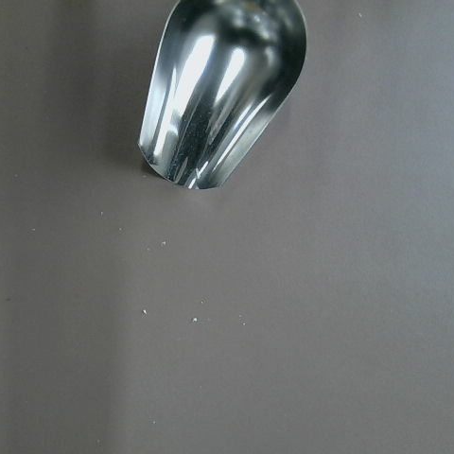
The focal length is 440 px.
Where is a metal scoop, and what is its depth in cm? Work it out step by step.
Location: (230, 61)
Endpoints: (153, 75), (282, 103)
Span in pixels = sqrt((282 - 153)**2 + (103 - 75)**2) = 132 px
Real span ~ 9.3 cm
Depth = focal length * real span / span in pixels = 440 * 9.3 / 132 = 31.0 cm
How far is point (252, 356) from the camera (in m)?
0.34
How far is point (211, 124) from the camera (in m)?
0.32
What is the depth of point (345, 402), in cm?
34.3
